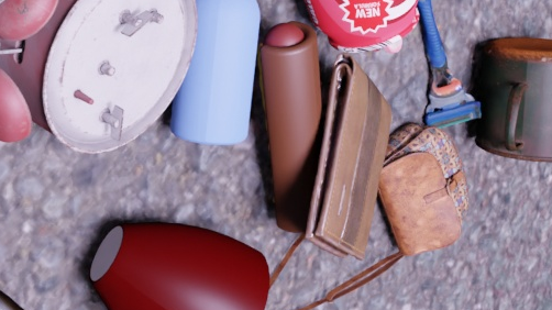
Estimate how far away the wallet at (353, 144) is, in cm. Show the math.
Opposite edges: (363, 71), (334, 253)
Physical span ≈ 12.3 cm
Span in the image = sqrt((363 - 334)^2 + (253 - 71)^2) = 184 px
Focal length ≈ 1010 px
Distance = focal length * physical span / span in the image = 1010 * 12.3 / 184 = 67.5 cm
